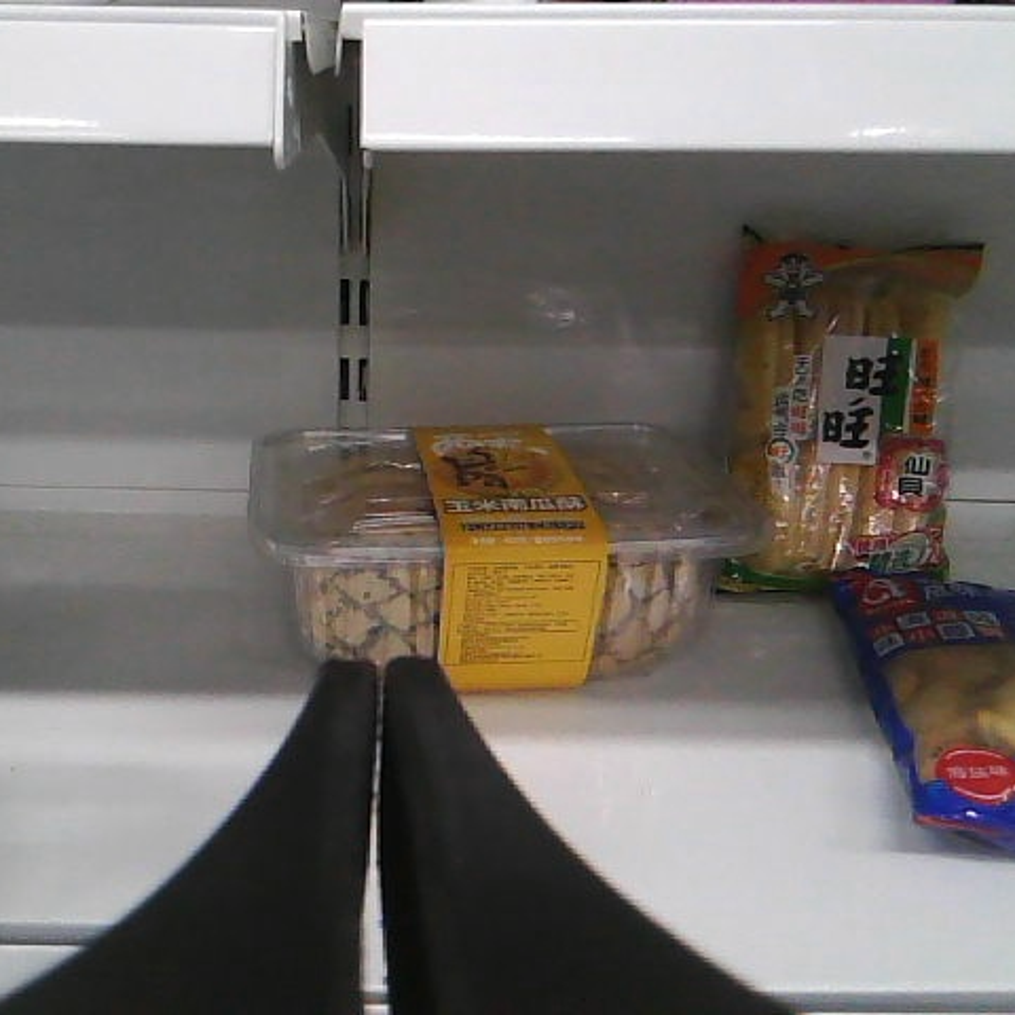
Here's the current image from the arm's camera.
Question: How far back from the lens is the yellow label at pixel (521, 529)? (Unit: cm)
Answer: 46.3 centimetres.

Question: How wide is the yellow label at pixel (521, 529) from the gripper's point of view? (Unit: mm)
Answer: 72 millimetres.

